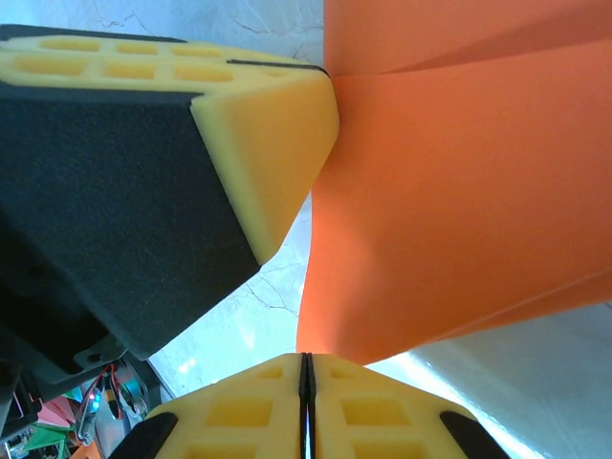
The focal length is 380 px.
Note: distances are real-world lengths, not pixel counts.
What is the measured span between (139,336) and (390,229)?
2.35 inches

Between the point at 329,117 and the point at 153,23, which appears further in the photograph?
the point at 153,23

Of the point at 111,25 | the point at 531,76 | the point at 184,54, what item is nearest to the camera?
the point at 531,76

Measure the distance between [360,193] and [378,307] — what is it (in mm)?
30

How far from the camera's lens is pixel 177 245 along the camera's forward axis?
66mm

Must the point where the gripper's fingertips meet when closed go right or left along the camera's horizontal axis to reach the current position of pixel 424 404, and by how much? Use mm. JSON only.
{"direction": "right", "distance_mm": 20}

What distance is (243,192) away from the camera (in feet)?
0.212

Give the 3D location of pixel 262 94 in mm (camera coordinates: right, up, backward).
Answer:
(-7, 23, -63)

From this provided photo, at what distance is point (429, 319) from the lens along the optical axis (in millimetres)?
88

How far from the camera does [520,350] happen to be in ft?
0.250

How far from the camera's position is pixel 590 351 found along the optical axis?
6.7 centimetres

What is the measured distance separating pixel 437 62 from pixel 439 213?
0.030 metres

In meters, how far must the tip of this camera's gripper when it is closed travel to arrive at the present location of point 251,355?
0.075

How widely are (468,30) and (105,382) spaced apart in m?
0.409

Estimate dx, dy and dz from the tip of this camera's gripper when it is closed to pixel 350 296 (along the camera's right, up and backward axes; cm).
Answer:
(1.2, 1.7, -1.0)

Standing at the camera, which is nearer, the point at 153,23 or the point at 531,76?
the point at 531,76

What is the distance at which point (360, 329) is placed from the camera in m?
0.103

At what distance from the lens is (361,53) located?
8.2 cm

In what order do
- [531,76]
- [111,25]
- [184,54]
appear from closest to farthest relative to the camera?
[531,76]
[184,54]
[111,25]

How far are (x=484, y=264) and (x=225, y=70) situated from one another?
64 mm

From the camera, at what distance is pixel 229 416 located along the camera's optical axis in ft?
0.229

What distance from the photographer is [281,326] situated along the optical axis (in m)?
0.138

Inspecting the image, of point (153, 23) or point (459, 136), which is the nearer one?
point (459, 136)

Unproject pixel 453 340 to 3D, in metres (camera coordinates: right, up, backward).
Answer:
(0.035, -0.026, -0.087)

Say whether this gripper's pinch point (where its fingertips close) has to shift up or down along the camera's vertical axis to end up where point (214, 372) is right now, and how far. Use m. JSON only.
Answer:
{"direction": "down", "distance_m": 0.040}

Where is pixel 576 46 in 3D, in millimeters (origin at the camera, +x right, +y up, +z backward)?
(41, 28, -56)
